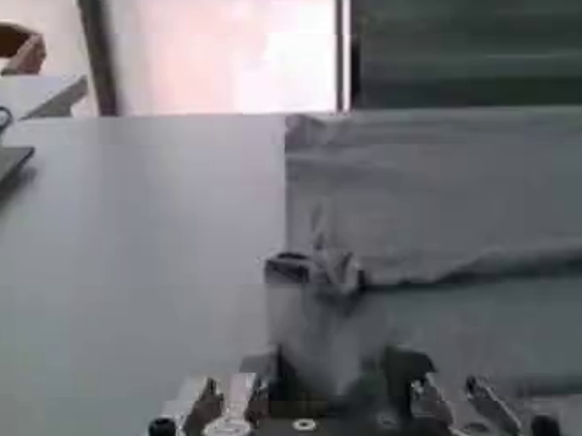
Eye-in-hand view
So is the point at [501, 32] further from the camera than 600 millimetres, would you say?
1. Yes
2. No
1.
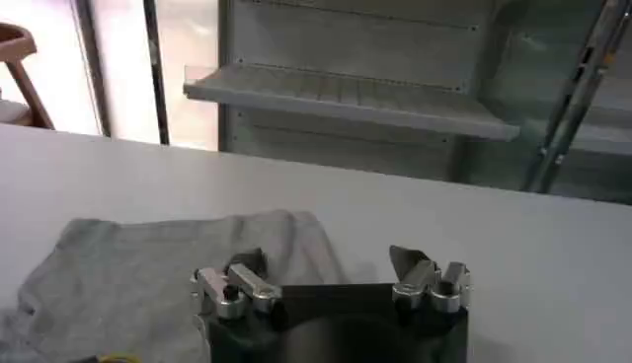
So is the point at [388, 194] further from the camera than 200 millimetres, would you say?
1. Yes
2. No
1.
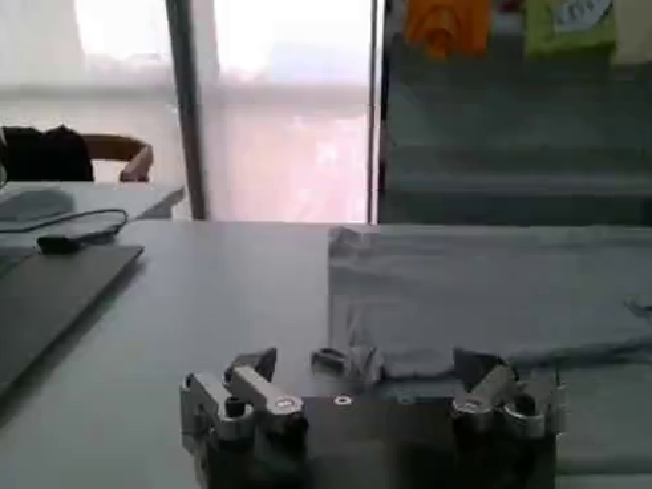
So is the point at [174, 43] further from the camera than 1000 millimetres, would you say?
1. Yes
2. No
1.
